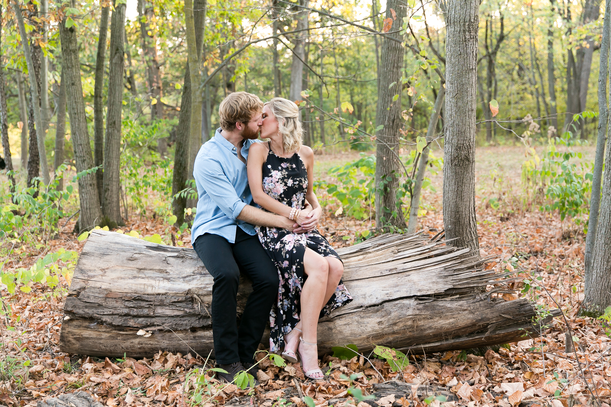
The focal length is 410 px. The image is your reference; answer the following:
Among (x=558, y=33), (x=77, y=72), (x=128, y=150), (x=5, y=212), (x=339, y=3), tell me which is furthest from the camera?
(x=558, y=33)

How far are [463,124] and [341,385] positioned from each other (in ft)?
7.00

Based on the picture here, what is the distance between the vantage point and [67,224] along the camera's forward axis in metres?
7.31

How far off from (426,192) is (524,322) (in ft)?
23.8

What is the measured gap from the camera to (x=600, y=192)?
3893mm

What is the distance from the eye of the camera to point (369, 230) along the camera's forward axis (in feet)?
18.1

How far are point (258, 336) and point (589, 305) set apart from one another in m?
2.86

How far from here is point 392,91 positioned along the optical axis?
17.7 feet

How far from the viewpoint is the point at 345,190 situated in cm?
775

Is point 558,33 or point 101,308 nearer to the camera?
point 101,308

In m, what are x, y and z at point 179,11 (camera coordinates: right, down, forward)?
(-2.44, -3.71, 7.98)

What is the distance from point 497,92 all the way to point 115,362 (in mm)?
28531

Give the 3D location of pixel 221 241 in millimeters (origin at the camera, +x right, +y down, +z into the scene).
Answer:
(-600, 271, 2949)

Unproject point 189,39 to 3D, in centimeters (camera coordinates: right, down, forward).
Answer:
(-168, -237, 595)

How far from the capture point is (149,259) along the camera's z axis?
3.14 meters

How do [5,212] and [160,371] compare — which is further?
[5,212]

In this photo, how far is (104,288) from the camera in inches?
117

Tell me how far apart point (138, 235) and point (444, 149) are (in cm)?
293

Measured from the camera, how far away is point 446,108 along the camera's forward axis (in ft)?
11.0

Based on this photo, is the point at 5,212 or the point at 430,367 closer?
the point at 430,367

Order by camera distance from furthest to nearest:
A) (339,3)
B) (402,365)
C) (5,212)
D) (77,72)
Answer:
(339,3)
(77,72)
(5,212)
(402,365)

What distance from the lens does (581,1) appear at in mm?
19266

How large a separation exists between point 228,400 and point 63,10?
5894 mm
